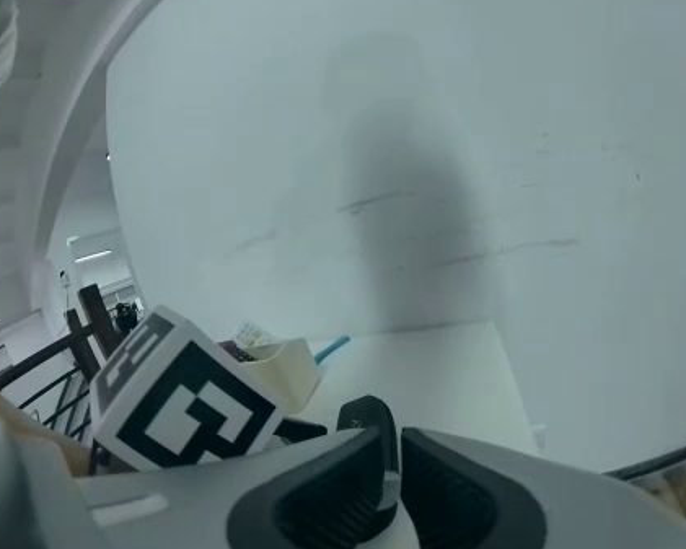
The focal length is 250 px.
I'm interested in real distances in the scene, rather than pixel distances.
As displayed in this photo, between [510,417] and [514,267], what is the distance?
11.69 inches

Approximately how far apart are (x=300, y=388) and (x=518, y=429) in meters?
0.31

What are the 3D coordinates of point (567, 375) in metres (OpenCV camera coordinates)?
(0.504, 0.218, 0.382)

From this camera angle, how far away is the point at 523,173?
0.36 metres

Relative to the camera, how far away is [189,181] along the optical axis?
642 millimetres

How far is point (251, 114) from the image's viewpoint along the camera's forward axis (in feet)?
1.75

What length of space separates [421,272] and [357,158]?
255 mm

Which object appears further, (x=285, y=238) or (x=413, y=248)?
(x=285, y=238)

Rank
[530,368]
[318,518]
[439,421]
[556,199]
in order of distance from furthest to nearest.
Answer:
1. [530,368]
2. [556,199]
3. [439,421]
4. [318,518]

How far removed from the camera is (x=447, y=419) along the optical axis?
9.71 inches

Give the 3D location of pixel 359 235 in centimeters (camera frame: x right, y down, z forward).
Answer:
(3.2, -7.9, 50.1)

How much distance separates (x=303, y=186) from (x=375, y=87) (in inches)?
9.49

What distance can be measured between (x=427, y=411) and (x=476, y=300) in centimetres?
26.4

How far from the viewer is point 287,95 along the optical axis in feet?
1.61

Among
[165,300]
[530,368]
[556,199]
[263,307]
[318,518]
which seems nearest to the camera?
[318,518]

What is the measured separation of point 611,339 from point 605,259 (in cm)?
19.1

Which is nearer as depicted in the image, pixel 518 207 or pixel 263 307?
pixel 518 207

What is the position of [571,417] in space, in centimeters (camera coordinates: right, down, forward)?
(56.4, 35.0, 38.5)

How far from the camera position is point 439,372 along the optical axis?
340mm

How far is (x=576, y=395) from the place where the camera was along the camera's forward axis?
1.236 feet

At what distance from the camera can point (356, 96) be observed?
44.3 cm

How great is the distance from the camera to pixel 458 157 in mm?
401

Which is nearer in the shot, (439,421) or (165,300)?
(439,421)
